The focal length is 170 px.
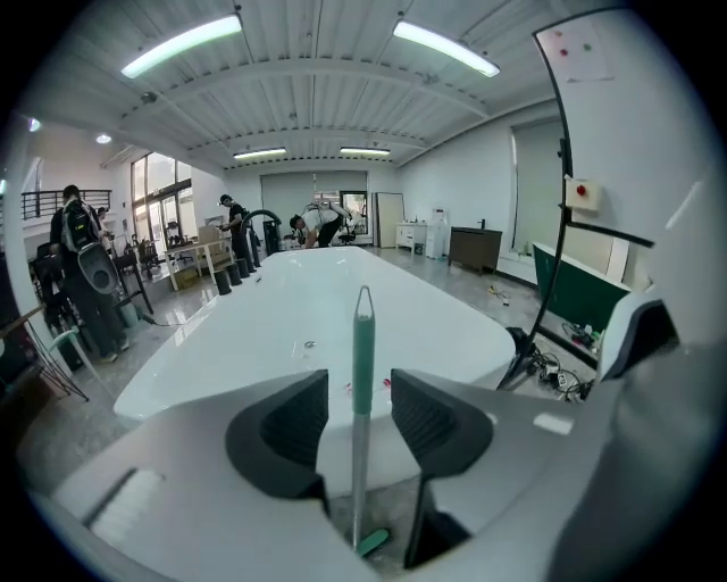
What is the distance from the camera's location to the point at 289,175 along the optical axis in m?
4.11

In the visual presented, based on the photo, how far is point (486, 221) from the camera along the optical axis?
8.269ft

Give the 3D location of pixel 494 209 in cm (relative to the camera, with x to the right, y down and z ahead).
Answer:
(227.7, -141.8, 233.3)

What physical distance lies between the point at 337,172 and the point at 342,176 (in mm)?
190

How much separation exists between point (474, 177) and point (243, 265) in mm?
3818

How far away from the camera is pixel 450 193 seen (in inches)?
123.80

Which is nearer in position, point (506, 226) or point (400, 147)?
point (506, 226)

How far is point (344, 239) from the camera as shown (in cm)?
487.7

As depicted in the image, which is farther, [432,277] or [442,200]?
[442,200]

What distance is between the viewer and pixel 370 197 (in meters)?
4.68

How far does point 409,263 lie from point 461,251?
0.98m

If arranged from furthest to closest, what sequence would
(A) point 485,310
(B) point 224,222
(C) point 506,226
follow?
(B) point 224,222 → (C) point 506,226 → (A) point 485,310

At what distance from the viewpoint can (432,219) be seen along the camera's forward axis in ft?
11.64

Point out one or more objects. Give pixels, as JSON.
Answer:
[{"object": "teal-green grip", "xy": [365, 342]}]

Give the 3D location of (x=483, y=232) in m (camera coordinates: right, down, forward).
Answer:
(1.854, -0.915, 2.214)

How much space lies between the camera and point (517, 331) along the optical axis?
0.87 meters

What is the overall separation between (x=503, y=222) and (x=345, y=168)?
4.24 m

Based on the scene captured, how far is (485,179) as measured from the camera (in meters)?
2.33
